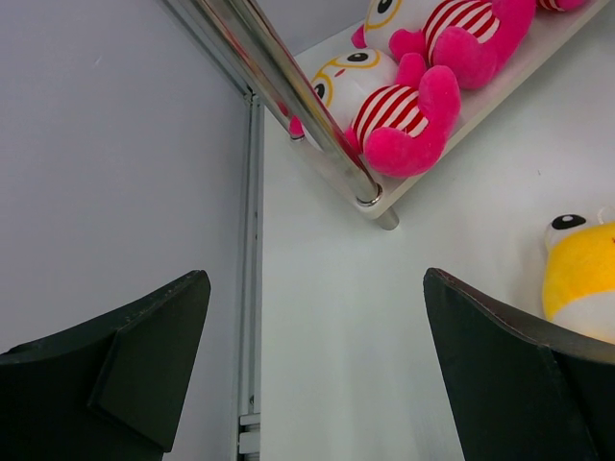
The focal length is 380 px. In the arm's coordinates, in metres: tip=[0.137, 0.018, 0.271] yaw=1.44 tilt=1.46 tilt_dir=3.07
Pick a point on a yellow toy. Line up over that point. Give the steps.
Yellow toy: pixel (579, 278)
Going straight down, the gripper lands at: (452, 387)
Error right in the image ≈ 0.116 m
Error up in the image ≈ 0.057 m
Image right, in the arm's axes = (cos(yaw), sin(yaw)) = (cos(1.44), sin(1.44)) = (0.130, 0.991)
Image up, in the arm's axes = (-sin(yaw), cos(yaw)) = (-0.991, 0.130)
Move = error right × image right + error up × image up = 0.116 × (0.130, 0.991) + 0.057 × (-0.991, 0.130) = (-0.041, 0.122) m
New position = tip + move = (0.137, 0.018) + (-0.041, 0.122) = (0.096, 0.140) m
Length of the move = √((-0.041)² + 0.122²) = 0.129 m
Lined up before the move (within 0.02 m)? 0.129 ≥ 0.02, so no
